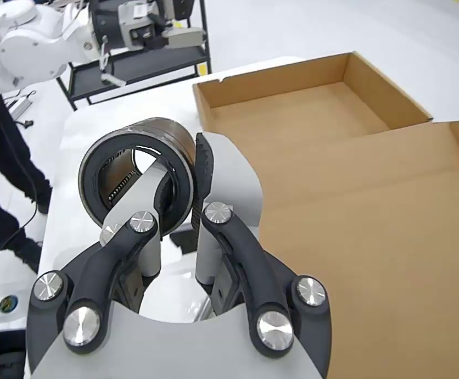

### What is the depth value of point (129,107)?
about 0.57 meters

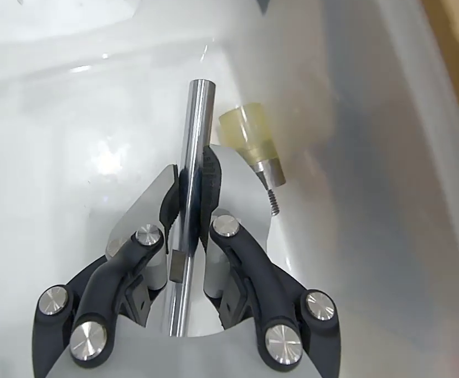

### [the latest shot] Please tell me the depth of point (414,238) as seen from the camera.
about 0.20 meters

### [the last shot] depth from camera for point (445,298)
about 0.21 meters

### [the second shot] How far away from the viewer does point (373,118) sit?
about 0.19 meters

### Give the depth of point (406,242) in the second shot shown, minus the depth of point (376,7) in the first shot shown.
-1.92 meters

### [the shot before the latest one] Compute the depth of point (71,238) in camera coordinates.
about 0.40 meters

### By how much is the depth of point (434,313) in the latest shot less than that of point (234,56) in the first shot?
1.68 meters

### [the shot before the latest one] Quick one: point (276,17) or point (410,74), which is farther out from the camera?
point (276,17)

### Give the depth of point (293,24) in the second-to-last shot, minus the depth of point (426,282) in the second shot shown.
1.88 meters

